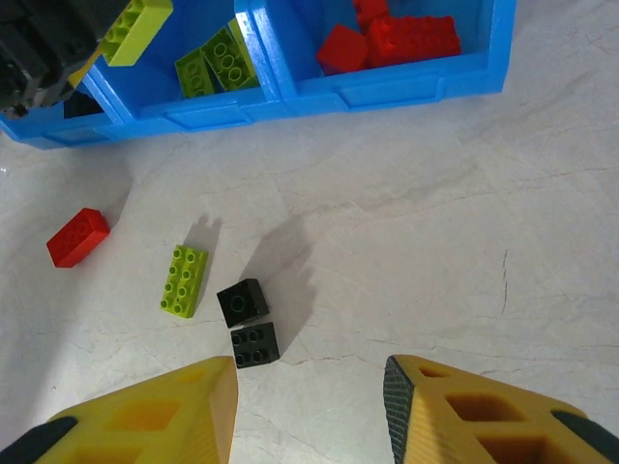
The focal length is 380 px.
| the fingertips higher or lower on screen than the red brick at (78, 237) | Lower |
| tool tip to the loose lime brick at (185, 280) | 11 inches |
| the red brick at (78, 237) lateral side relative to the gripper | Left |
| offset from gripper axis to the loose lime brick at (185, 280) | 4 inches left, 5 inches down |
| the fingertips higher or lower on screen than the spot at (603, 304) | Lower |
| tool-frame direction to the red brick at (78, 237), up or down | Down |
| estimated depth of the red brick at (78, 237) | 15 inches |
